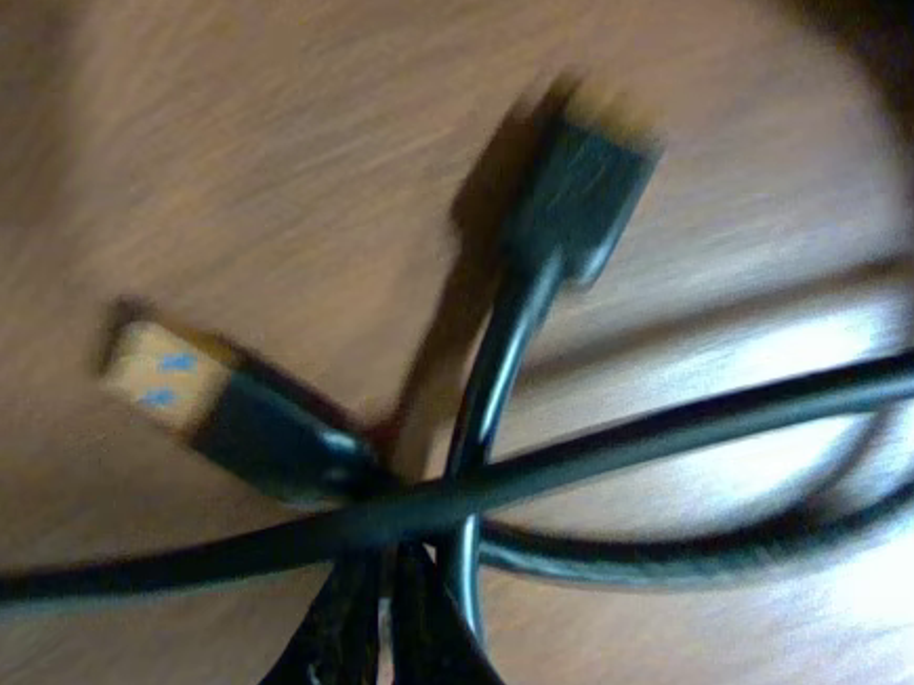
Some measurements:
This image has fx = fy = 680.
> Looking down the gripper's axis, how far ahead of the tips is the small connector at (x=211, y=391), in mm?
Approximately 12 mm.
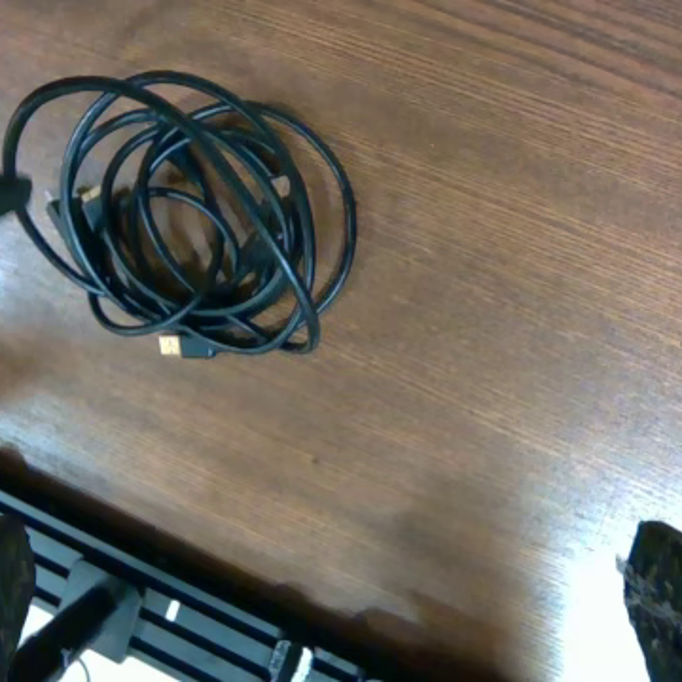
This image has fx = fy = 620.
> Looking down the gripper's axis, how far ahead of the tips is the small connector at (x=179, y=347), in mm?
Approximately 245 mm.
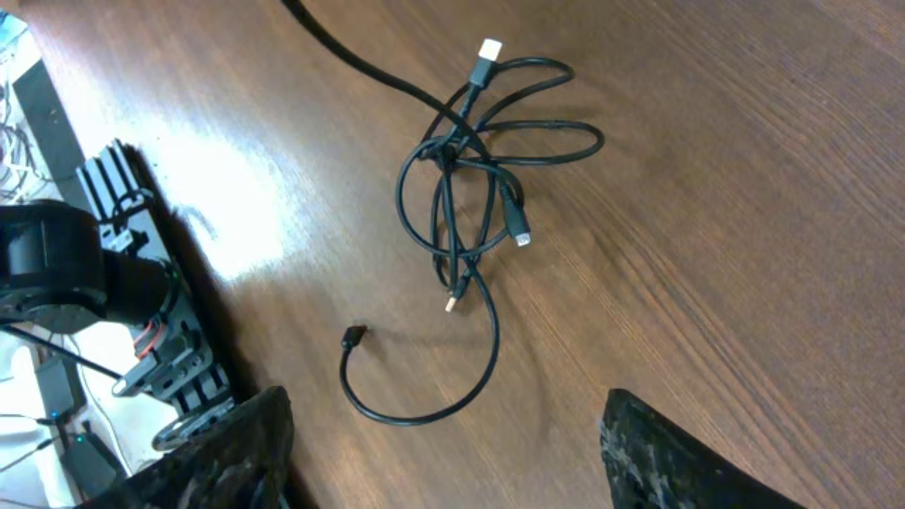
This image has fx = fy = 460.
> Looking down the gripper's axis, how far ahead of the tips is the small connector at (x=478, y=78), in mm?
Approximately 357 mm.
